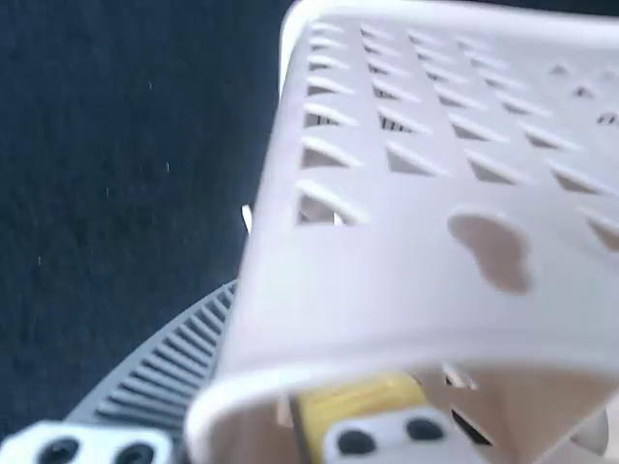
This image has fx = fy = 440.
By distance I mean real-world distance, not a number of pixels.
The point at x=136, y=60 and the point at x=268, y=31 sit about 2.4 inches from each other.
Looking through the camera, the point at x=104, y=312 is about 9.0 inches away.
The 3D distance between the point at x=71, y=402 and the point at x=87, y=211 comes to 4.2 inches.
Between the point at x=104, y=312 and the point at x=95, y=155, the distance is 3.2 inches.
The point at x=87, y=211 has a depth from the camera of 8.6 inches.
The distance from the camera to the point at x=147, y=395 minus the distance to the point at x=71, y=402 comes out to -6.1 inches.
